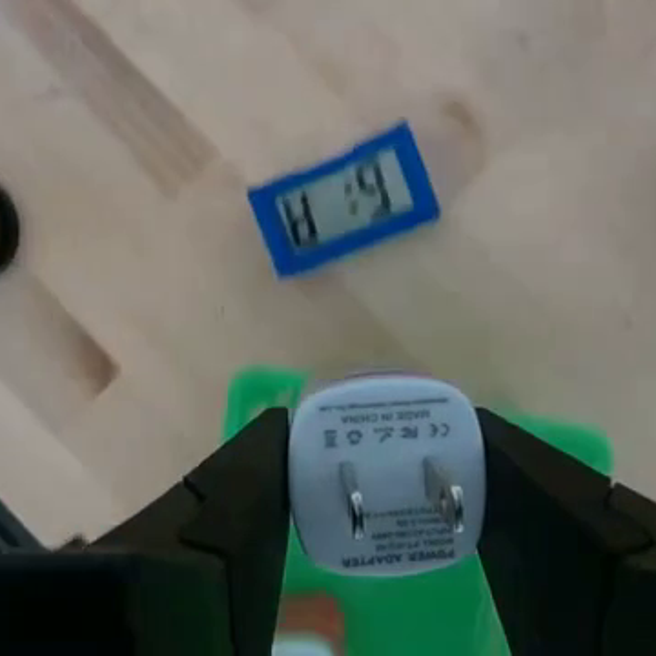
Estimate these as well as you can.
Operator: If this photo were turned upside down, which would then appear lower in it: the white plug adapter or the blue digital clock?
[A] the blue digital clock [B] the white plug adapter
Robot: [A]
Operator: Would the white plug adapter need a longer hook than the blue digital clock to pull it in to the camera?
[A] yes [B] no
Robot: [B]
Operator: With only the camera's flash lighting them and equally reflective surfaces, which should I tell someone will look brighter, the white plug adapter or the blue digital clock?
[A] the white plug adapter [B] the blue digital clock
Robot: [A]
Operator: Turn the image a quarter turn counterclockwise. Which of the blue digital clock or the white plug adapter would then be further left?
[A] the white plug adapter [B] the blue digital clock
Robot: [B]
